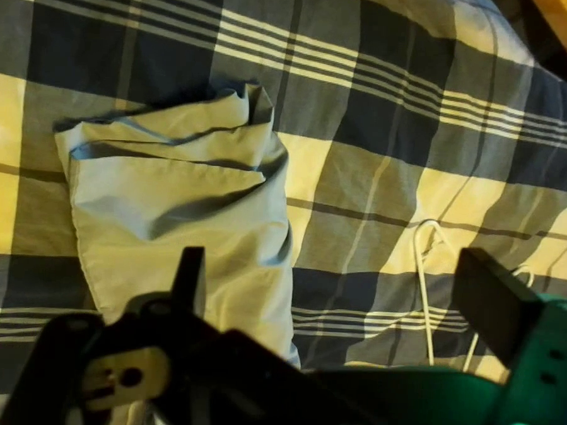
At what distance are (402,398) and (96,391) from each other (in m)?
0.065

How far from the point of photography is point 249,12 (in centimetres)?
43.5

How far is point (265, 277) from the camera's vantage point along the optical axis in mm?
455

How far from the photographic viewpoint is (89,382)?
93mm

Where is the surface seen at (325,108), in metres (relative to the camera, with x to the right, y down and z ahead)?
(0.044, -0.111, 0.499)

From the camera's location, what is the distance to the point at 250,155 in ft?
1.403

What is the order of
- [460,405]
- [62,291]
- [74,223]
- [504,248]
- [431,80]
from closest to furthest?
[460,405] → [74,223] → [62,291] → [431,80] → [504,248]

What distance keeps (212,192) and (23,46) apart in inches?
7.74

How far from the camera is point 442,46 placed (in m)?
0.573

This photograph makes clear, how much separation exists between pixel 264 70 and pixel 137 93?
0.418 feet

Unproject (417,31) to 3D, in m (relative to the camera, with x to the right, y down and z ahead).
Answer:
(0.152, -0.208, 0.550)

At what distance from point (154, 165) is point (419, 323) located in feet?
1.600

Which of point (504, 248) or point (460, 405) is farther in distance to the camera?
point (504, 248)

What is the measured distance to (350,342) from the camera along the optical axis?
0.653 metres

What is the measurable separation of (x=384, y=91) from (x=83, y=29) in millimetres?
320

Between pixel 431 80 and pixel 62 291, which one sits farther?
pixel 431 80

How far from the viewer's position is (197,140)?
0.409 metres

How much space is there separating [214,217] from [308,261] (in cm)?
17.9

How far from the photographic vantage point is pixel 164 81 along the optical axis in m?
0.411

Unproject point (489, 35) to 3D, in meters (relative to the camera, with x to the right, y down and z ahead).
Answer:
(0.257, -0.223, 0.611)

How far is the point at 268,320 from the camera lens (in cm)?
47.8

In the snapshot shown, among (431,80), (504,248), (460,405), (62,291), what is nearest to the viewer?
(460,405)

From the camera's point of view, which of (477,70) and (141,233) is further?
(477,70)
